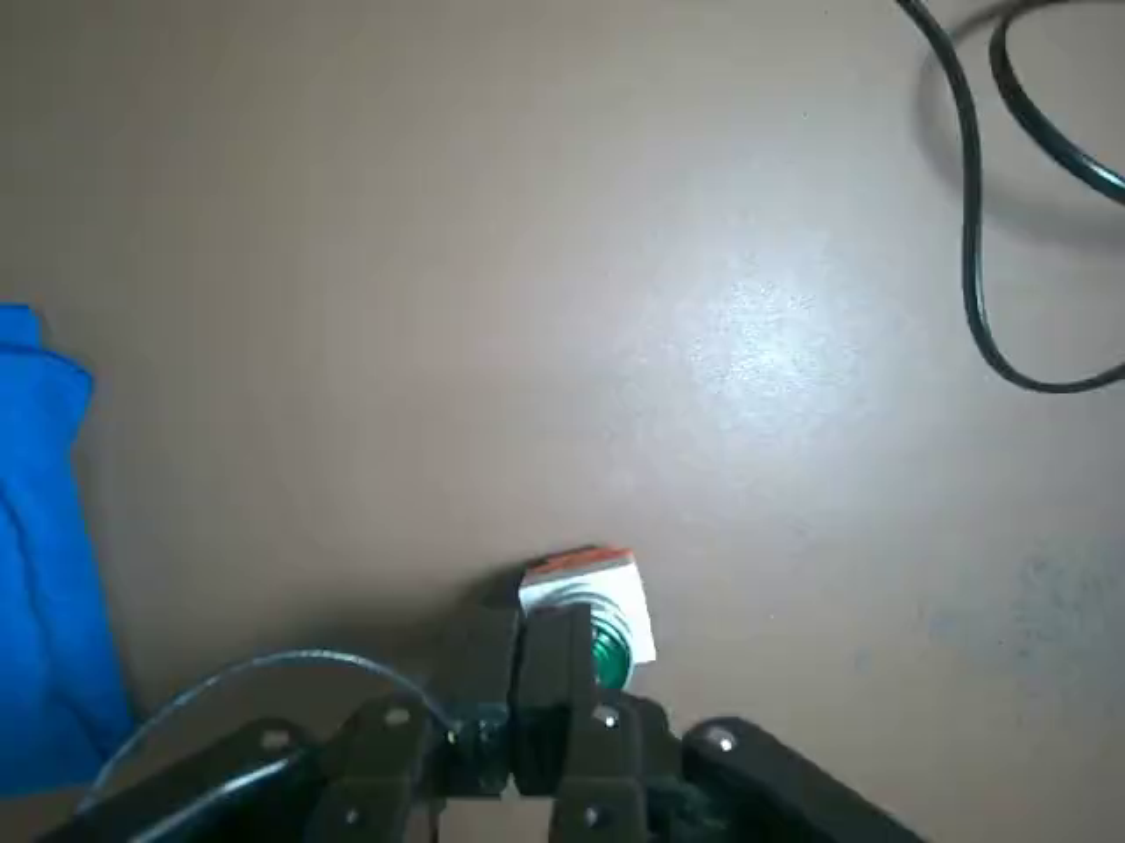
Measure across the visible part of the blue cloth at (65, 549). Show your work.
Physical size ≈ 15.3 cm
Endpoints: (65, 359), (65, 784)
Apparent size = 784 - 359 = 425 px
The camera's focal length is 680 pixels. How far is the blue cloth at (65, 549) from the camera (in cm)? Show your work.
Distance = focal length · physical size / apparent size = 680 · 15.3 / 425 = 24.5 cm
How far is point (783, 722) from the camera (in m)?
0.25
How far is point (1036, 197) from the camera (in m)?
0.23
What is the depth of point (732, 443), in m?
0.24
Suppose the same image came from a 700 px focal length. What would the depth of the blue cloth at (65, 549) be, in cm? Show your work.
Distance = focal length · physical size / apparent size = 700 · 15.3 / 425 = 25.2 cm
